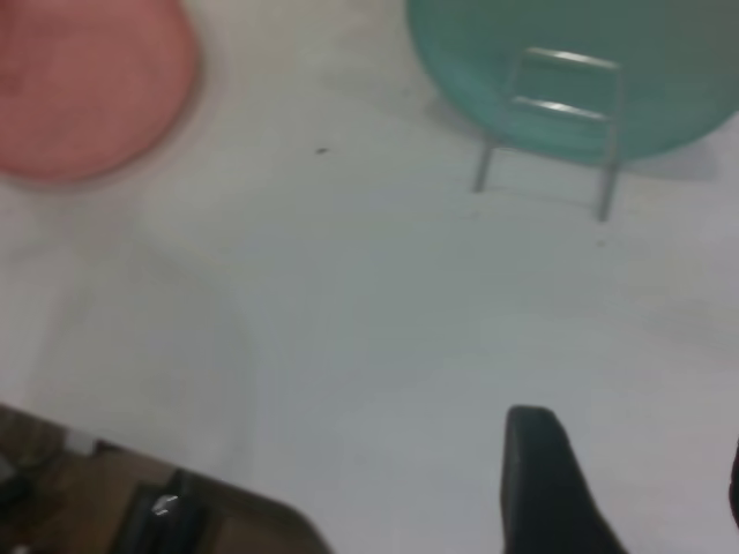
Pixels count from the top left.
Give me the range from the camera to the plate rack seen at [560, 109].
The plate rack seen at [560, 109] sits about 47.0 cm away.
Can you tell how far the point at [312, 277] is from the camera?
It's roughly 47.9 cm from the lens.
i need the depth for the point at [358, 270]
47.6 cm.
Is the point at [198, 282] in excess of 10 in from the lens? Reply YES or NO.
YES
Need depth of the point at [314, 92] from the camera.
Looks like 54.0 cm.
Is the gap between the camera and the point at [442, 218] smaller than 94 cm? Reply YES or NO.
YES
